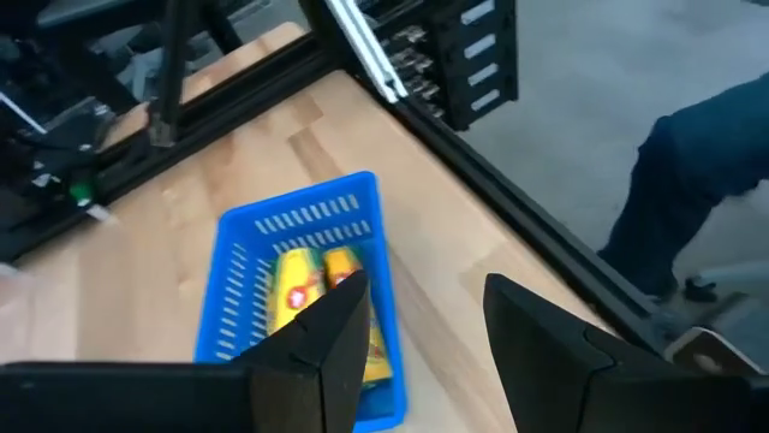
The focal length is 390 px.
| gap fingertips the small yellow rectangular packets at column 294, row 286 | 6.0 inches. |
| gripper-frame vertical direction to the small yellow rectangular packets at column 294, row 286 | Down. |
